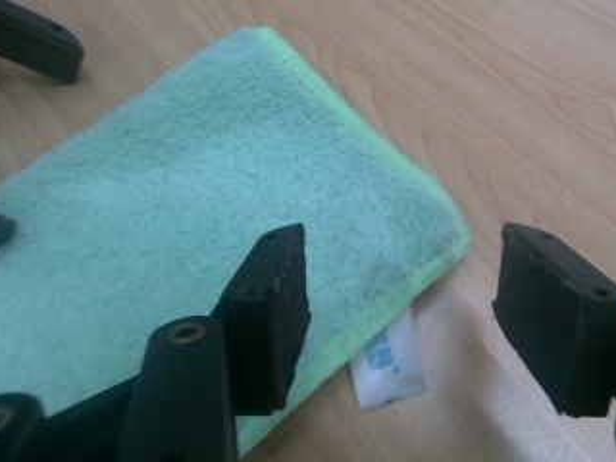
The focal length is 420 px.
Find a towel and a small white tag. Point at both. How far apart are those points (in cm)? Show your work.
Towel: at (235, 154), depth ~ 14.7 cm
Small white tag: at (385, 366), depth ~ 12.1 cm
Difference across the image ~ 8.4 cm
Depth difference = 14.7 - 12.1 = 2.6 cm
Straight-line distance = sqrt(difference across the image**2 + depth difference**2) = sqrt(8.4**2 + 2.6**2) = 8.8 cm
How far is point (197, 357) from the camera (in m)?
0.06
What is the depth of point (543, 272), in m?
0.08
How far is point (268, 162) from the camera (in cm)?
14.6
